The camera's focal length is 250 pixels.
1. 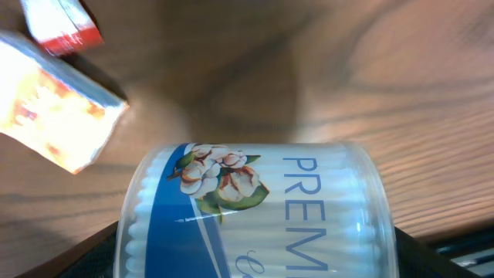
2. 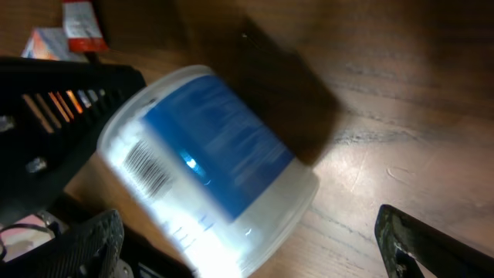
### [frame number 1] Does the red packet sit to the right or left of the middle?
left

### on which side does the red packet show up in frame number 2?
left

